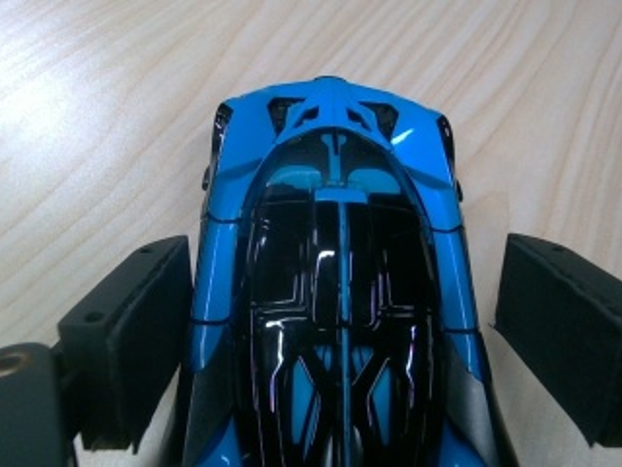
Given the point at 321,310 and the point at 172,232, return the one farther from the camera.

the point at 172,232

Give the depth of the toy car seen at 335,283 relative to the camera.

0.078 metres

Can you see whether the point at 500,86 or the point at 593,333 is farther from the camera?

the point at 500,86

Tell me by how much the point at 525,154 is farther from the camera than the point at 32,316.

0.040 metres

